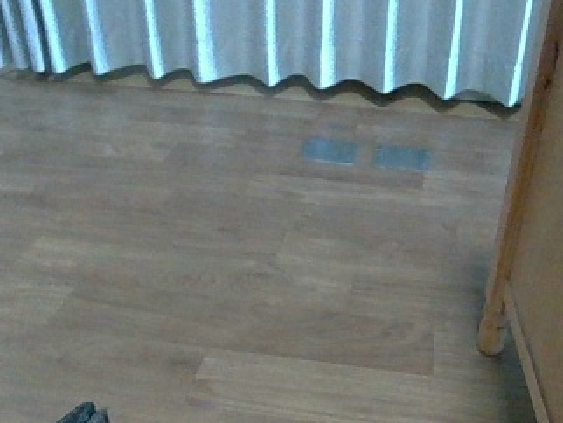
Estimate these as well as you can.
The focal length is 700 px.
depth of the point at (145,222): 1.33 m
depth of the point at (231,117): 1.86 m
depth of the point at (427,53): 1.94 m
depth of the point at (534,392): 0.70 m
